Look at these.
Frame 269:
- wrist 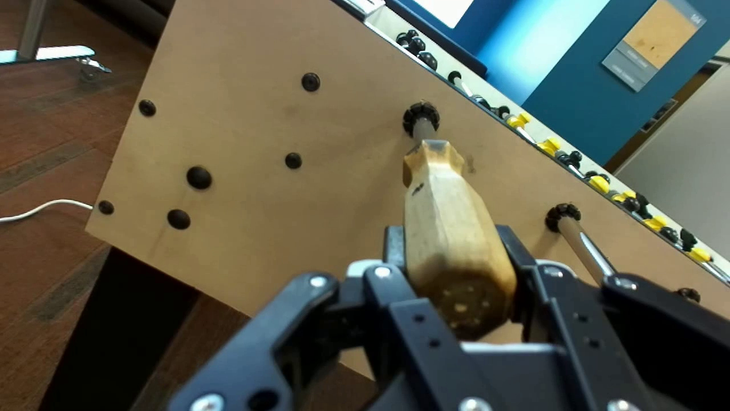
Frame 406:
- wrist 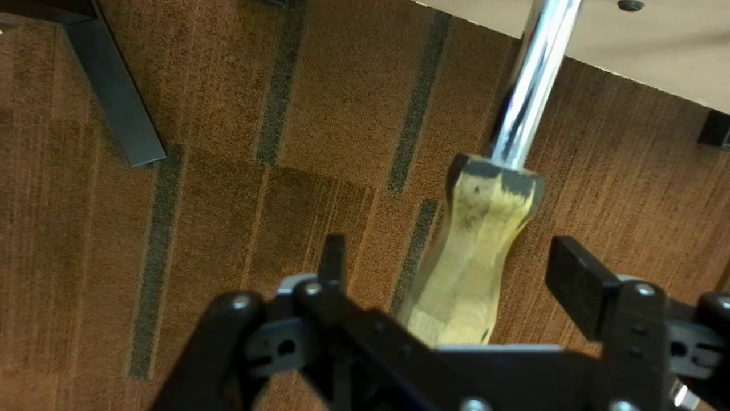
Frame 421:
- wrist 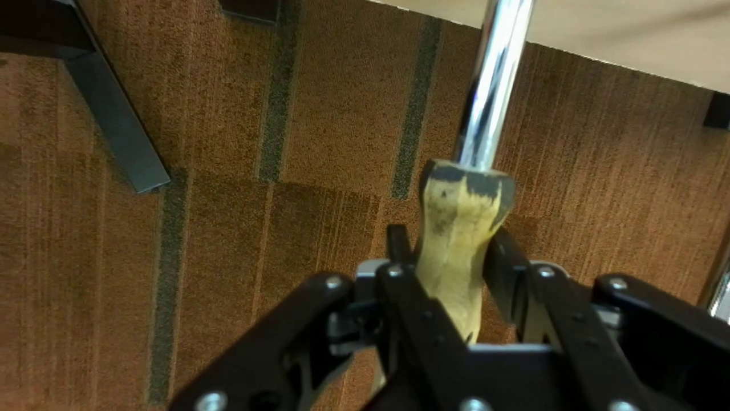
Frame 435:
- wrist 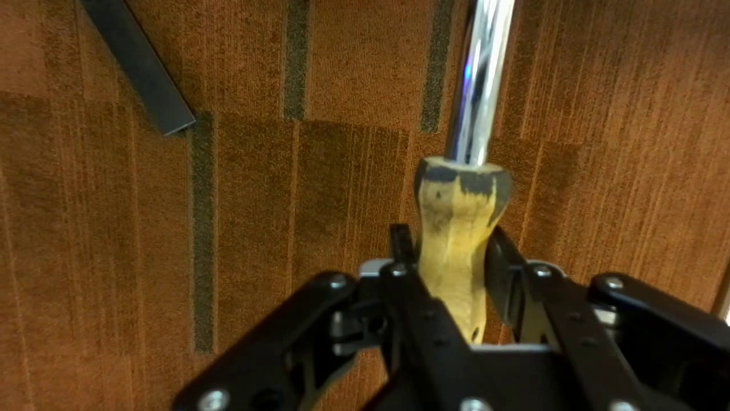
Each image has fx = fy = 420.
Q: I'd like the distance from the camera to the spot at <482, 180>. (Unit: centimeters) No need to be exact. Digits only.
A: 14
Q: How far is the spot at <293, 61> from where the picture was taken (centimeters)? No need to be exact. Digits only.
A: 92
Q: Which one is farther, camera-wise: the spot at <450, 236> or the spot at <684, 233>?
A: spot at <684, 233>
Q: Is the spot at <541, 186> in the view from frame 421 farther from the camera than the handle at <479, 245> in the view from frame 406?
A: yep
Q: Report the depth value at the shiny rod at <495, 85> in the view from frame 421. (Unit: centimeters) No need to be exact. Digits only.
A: 15
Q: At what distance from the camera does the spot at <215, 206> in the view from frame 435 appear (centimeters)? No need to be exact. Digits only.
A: 98
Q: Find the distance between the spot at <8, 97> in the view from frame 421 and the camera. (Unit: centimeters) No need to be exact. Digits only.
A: 81
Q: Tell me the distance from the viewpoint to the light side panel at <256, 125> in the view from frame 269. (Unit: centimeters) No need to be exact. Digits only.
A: 34
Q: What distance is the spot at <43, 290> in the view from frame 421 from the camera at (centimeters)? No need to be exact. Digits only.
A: 93
